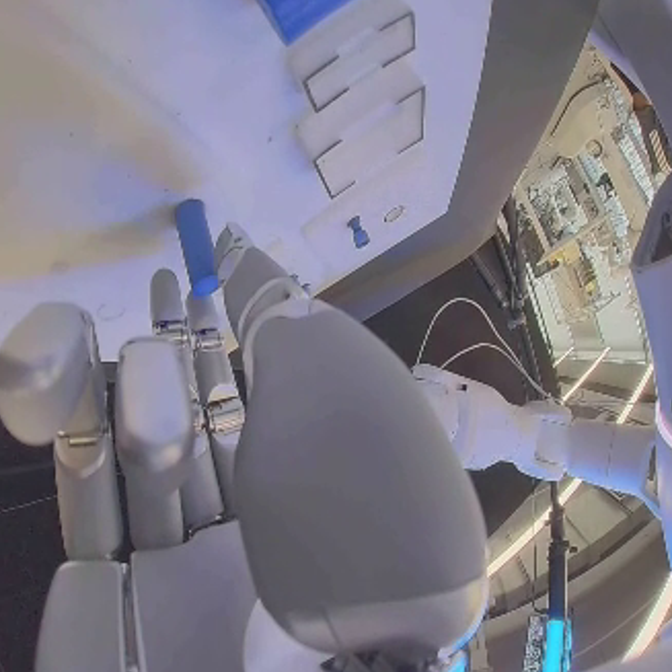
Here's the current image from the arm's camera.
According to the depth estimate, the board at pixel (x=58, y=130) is 5.7 centimeters from the camera.
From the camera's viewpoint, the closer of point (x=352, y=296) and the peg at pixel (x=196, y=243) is the peg at pixel (x=196, y=243).
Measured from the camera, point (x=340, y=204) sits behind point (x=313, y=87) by 10.7 centimeters.
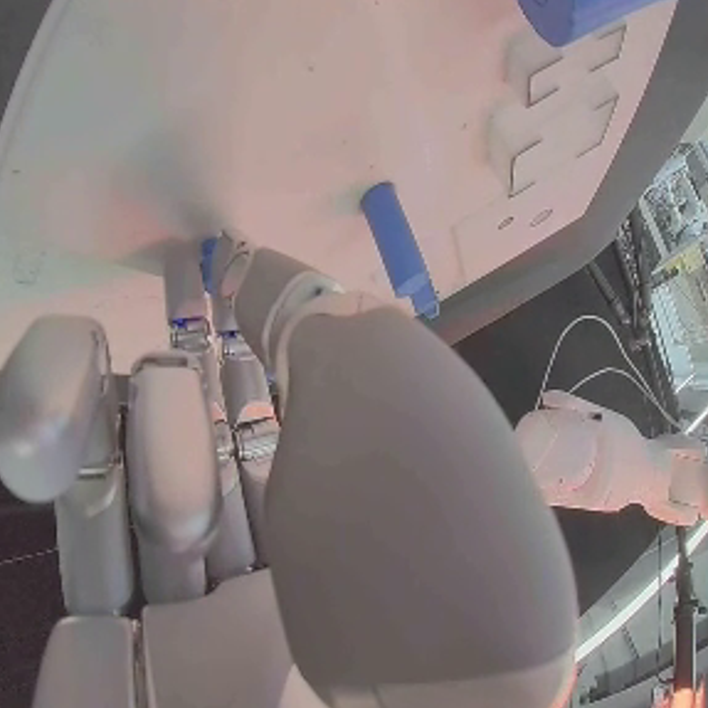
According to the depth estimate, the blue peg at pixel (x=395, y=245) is 13.2 centimeters from the camera.
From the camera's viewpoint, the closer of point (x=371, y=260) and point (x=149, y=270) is point (x=149, y=270).
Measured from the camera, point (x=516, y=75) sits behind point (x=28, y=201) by 4.6 centimeters.
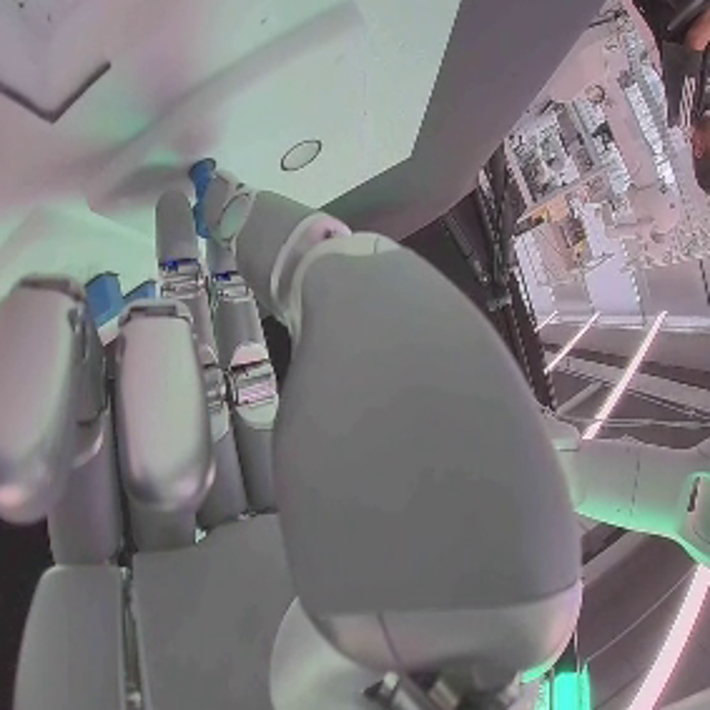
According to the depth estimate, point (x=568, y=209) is 287.2 centimeters from the camera.
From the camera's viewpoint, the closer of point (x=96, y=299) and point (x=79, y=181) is point (x=79, y=181).
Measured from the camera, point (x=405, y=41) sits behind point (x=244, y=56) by 3.4 centimeters.
